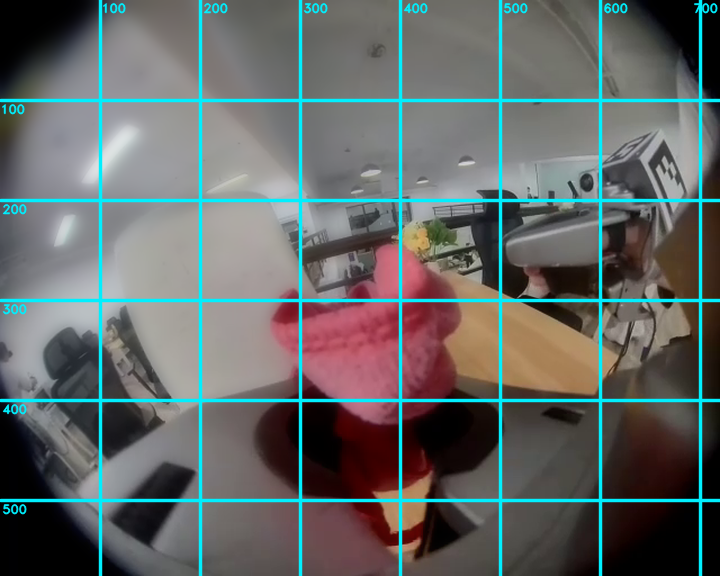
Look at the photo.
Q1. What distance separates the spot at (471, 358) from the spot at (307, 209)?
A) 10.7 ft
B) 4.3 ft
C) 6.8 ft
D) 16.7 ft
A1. D

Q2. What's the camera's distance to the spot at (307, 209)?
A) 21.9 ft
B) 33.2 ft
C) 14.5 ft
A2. C

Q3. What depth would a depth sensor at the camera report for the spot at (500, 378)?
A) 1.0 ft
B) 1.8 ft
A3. A

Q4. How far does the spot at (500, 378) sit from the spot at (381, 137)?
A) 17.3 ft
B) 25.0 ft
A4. A

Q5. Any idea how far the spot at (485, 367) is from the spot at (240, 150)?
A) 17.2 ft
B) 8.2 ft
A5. A

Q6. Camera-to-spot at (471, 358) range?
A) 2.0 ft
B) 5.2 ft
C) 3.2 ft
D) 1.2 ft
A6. D

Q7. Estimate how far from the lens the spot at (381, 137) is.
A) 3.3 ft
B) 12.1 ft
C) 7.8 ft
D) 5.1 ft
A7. B

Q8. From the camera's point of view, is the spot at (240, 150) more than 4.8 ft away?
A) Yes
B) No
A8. A

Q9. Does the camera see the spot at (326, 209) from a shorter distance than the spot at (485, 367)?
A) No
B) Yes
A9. A

